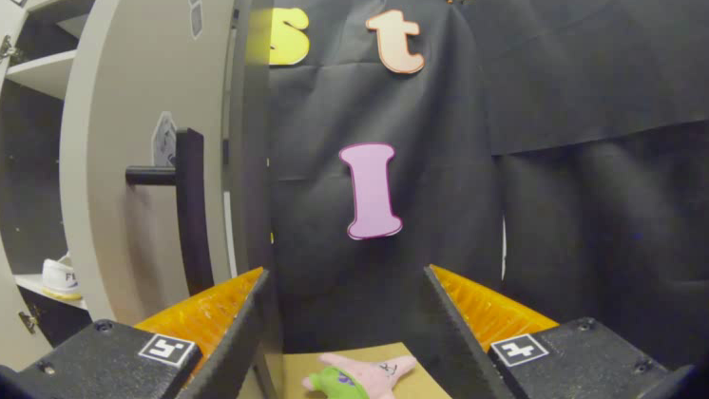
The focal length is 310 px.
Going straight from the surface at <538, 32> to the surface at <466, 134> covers 18 inches.
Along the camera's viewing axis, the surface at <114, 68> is 3 inches out.
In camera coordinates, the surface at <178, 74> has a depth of 7 inches.
